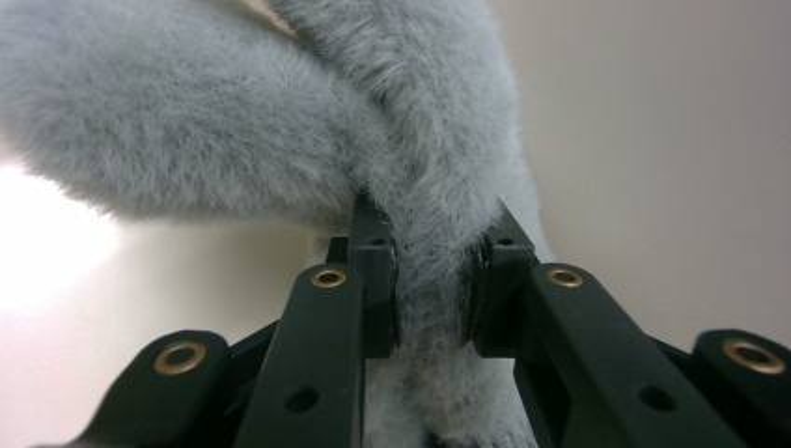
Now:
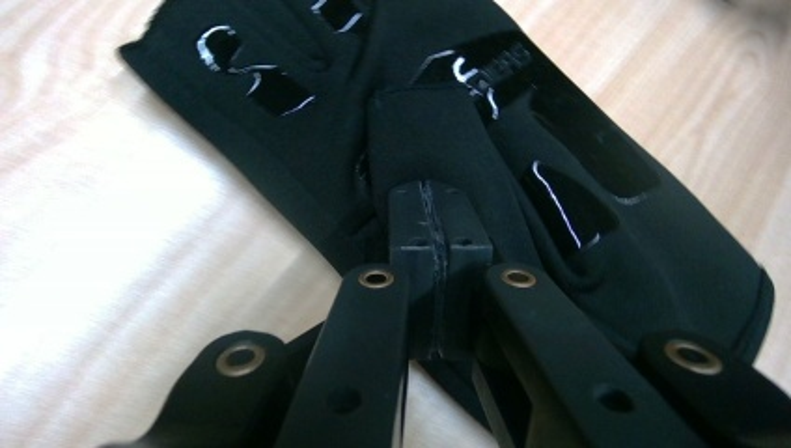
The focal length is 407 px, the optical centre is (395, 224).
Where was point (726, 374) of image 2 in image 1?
on the gripper
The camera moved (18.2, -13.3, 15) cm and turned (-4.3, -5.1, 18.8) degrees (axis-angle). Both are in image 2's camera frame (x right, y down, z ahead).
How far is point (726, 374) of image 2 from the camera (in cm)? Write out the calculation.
In image 1: it moves with the camera, so can't triangulate
Depth ≈ 5.5 cm
